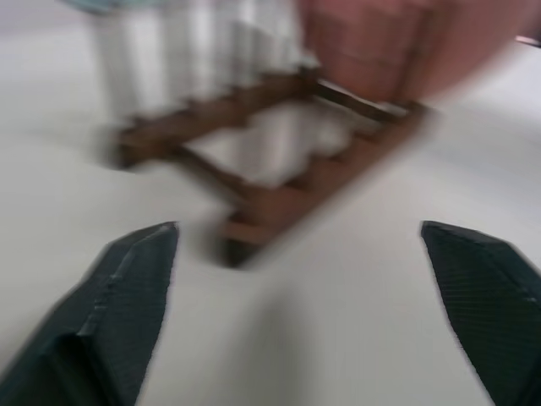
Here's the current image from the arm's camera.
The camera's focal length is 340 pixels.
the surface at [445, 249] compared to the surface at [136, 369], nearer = surface at [136, 369]
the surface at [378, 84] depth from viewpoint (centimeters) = 23.3
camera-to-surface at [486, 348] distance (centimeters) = 7.2
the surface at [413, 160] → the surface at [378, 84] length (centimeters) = 5.9
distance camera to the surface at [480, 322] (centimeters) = 7.4
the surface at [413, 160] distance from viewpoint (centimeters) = 22.9
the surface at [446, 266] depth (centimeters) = 8.9
